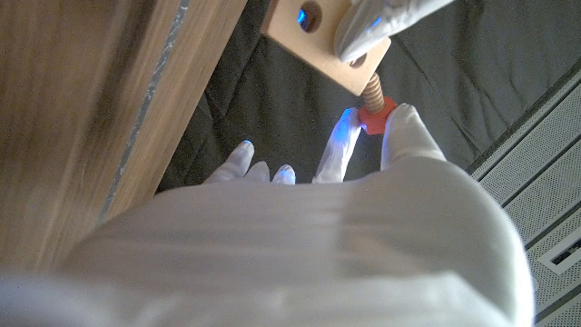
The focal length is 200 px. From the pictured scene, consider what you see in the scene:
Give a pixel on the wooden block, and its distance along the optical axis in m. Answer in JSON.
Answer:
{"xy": [328, 34], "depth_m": 0.098}

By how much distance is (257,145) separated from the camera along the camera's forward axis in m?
0.524

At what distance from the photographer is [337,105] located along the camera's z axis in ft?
1.674

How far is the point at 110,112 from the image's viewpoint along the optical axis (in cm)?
16.7

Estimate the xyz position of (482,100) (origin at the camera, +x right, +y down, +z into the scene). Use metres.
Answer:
(0.530, -0.182, 0.569)

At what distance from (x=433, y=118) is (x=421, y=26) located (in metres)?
0.222

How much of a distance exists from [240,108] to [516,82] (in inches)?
29.74

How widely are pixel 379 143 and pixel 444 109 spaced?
0.197 metres

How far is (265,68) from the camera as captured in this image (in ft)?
1.482

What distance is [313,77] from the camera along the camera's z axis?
1.557 ft

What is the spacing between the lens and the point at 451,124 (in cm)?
58.8

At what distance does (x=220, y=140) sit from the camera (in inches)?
19.88

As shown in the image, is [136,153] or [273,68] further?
[273,68]

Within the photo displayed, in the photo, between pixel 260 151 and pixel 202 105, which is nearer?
pixel 202 105

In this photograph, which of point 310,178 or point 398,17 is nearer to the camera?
point 398,17

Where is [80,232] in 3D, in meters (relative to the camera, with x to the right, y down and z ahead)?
(-0.246, 0.065, 0.233)

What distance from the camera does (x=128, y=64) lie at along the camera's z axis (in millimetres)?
156

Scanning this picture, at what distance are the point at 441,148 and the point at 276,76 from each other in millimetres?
534

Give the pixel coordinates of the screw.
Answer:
[372,103]
